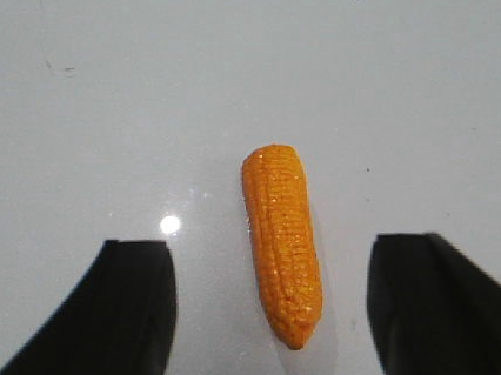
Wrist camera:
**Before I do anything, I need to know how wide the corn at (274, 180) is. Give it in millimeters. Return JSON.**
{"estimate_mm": 37}

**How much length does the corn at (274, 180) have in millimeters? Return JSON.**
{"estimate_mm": 131}

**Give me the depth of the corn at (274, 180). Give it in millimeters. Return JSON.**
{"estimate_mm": 378}

